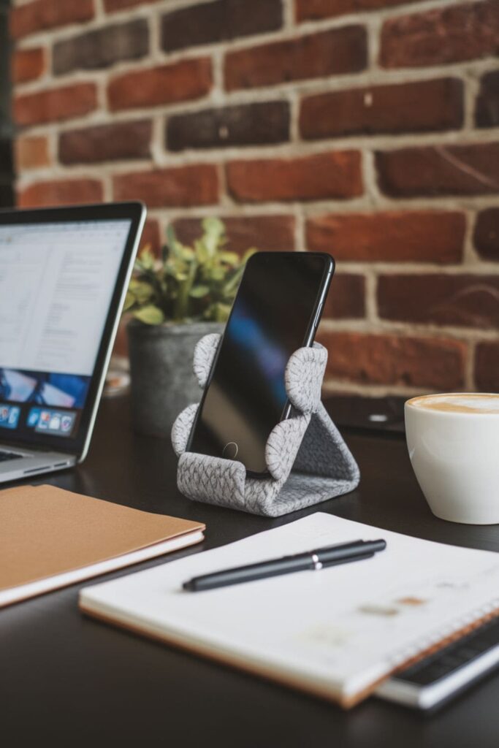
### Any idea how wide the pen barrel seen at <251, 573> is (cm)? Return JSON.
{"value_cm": 0.9}

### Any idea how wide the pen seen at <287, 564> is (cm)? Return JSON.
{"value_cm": 0.9}

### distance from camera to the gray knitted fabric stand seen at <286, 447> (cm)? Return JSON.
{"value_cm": 83.0}

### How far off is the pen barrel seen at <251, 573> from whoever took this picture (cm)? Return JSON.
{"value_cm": 70.0}

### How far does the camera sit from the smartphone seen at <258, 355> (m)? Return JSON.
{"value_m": 0.895}

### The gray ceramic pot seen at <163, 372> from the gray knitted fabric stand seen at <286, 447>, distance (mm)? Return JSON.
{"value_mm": 263}

